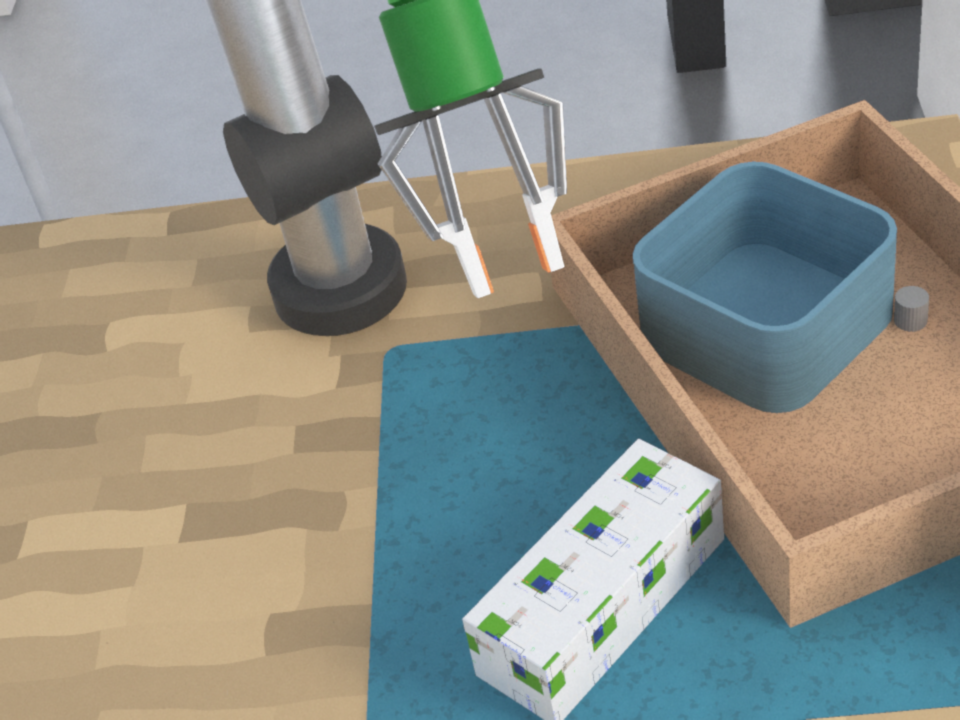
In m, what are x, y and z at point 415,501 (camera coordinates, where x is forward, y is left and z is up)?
(1.219, 0.049, -0.107)

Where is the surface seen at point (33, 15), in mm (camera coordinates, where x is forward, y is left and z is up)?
(3158, 872, 673)

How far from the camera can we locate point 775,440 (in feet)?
3.965

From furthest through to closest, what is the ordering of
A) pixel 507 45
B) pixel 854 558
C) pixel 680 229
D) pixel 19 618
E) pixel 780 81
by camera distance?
pixel 507 45
pixel 780 81
pixel 680 229
pixel 19 618
pixel 854 558

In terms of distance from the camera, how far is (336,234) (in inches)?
52.05

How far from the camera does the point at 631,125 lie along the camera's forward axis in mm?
2628

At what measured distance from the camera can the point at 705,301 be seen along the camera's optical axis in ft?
3.943

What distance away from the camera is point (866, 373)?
1245 millimetres

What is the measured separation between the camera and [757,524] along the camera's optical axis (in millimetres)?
1076

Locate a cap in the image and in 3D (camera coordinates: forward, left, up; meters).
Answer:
(911, 308), at (1.254, -0.335, 0.040)

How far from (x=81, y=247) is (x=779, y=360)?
2.227 feet

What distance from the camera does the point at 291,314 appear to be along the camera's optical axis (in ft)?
4.465

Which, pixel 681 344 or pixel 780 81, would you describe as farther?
pixel 780 81

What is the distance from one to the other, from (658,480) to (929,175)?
37.6cm

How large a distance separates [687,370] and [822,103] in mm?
1448

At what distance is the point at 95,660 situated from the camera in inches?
45.45

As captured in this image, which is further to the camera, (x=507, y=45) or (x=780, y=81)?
(x=507, y=45)

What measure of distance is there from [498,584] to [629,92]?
174.7 cm
